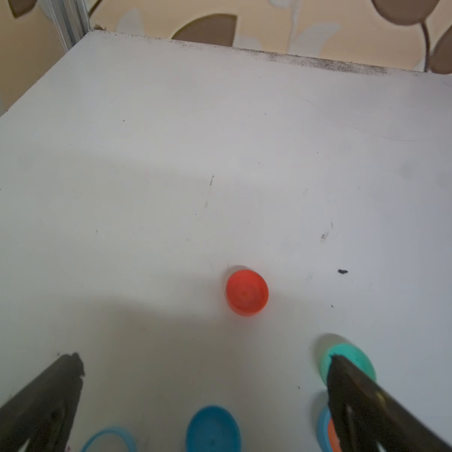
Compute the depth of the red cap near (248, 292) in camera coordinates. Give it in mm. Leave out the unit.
161
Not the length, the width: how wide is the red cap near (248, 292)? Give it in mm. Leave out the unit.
27
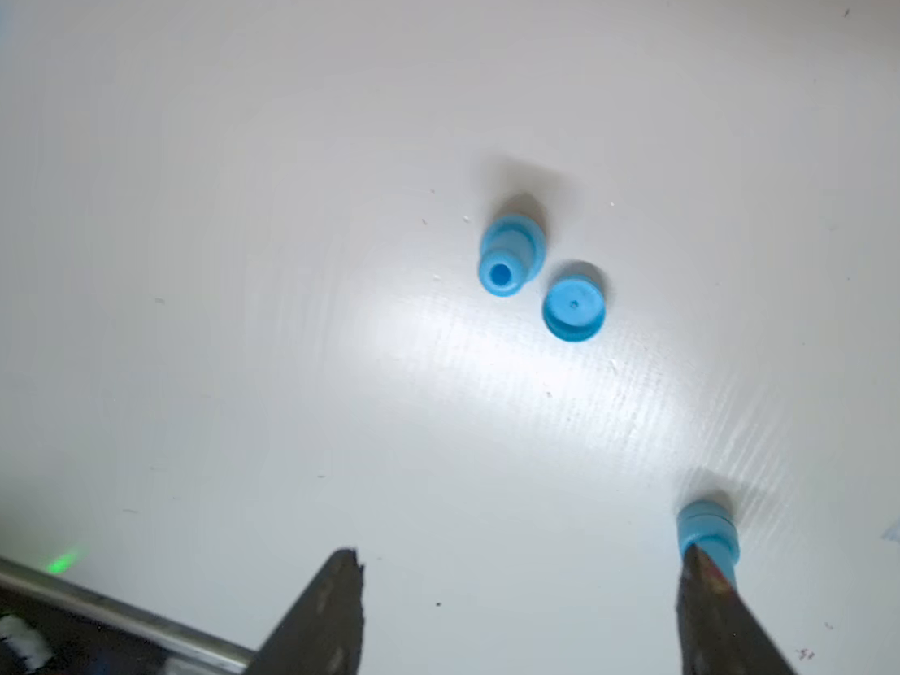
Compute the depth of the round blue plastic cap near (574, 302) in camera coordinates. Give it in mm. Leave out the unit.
231
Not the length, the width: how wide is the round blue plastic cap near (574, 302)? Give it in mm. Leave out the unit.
26
